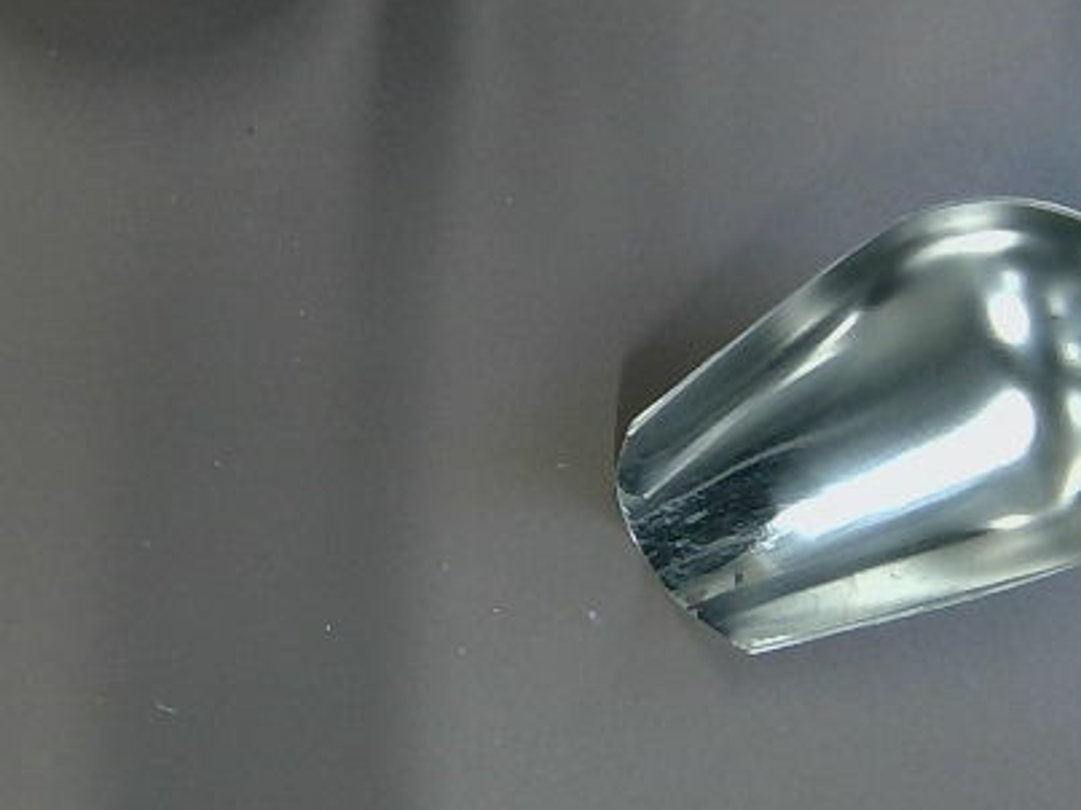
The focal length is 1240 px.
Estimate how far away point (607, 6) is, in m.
0.359
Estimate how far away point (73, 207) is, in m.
0.361
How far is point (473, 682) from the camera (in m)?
0.352
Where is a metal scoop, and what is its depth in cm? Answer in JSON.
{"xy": [913, 422], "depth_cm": 32.9}
